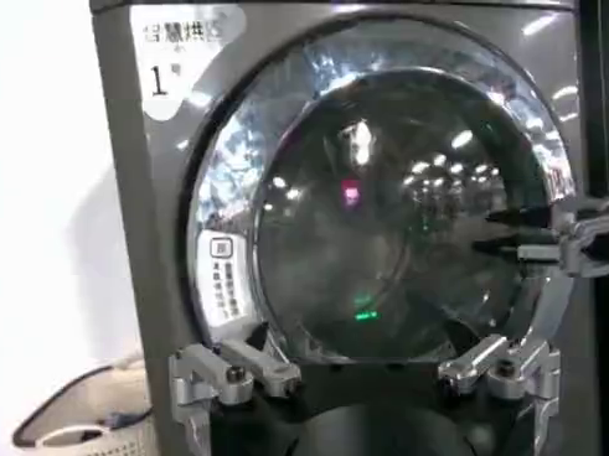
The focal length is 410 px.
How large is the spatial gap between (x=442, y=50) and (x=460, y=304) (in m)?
0.34

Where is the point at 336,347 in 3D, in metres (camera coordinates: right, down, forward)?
(0.044, 0.162, 0.549)

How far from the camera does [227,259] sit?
49.5cm

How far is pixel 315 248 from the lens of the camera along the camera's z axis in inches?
21.41

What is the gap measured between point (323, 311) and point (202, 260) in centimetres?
17.2

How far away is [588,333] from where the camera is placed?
63.2 cm

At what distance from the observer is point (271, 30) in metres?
0.49

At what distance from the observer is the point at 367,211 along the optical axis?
55.1 cm

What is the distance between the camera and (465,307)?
567mm

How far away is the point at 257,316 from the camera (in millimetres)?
506

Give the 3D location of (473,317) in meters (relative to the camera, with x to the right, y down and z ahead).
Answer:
(0.242, 0.129, 0.566)

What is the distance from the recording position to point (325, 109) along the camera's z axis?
1.683 ft

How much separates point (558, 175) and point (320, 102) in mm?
351

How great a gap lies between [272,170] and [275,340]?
212 millimetres

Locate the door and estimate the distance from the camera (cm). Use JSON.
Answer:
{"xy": [378, 211], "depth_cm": 55.3}
